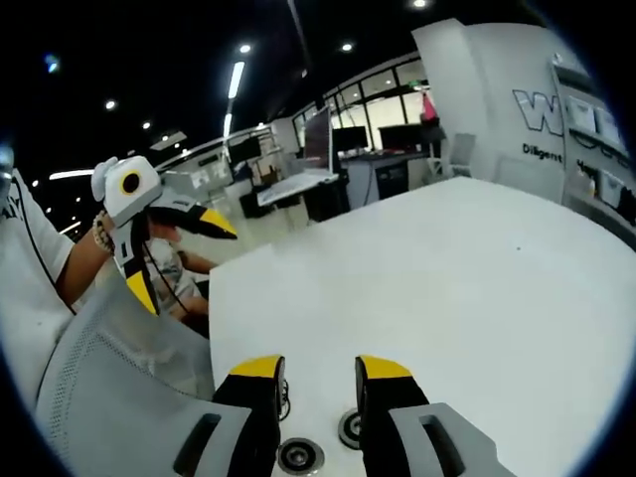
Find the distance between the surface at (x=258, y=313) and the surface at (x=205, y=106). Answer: 373.9 centimetres
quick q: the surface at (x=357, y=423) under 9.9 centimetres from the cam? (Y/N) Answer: N
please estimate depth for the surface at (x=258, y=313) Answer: 33.0 centimetres
